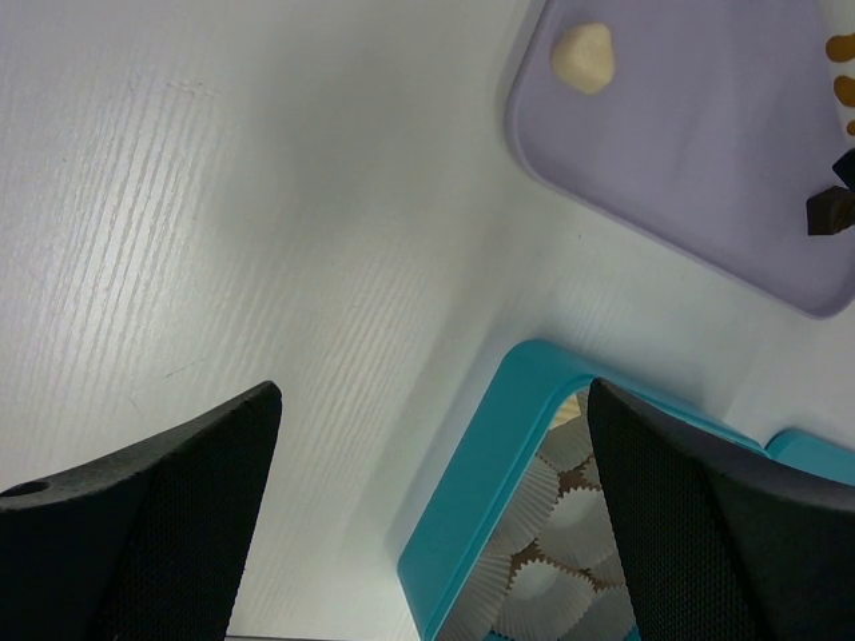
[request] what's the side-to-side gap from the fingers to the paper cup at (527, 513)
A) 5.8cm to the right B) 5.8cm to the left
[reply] A
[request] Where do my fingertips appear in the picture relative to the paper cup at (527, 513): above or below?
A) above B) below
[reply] A
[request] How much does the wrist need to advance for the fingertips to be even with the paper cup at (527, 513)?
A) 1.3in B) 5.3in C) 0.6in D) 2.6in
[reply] A
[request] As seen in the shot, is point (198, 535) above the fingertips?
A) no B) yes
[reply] A
